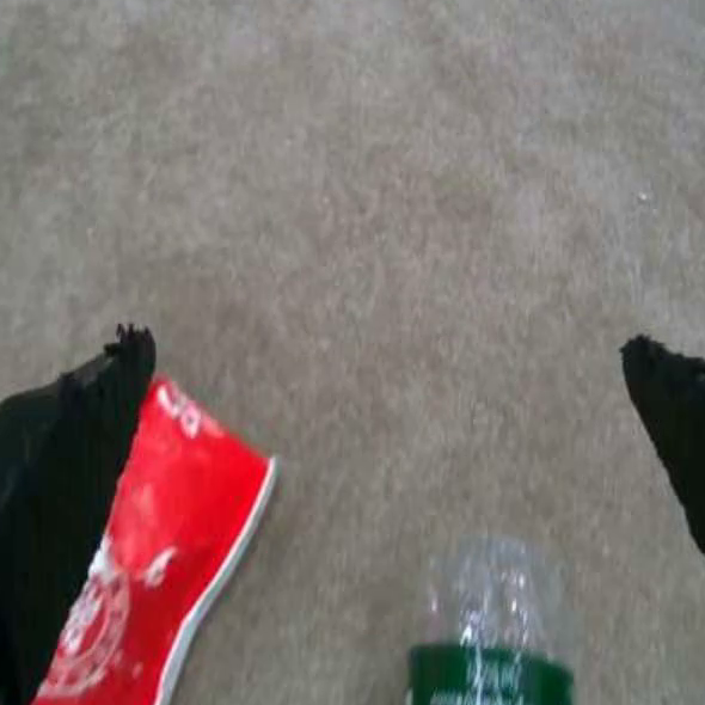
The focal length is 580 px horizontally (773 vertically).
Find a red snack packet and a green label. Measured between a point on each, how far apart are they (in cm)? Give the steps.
Red snack packet: at (195, 485), depth: about 23.2 cm
Green label: at (465, 688), depth: about 18.9 cm
Offset in the image plane: about 10.7 cm
Depth offset = 23.2 - 18.9 = 4.3 cm
Distance = sqrt(offset in the image plane^2 + depth offset^2) = sqrt(10.7^2 + 4.3^2) = 11.5 cm
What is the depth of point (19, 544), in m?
0.075
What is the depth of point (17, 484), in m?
0.076
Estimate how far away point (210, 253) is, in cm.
32.6
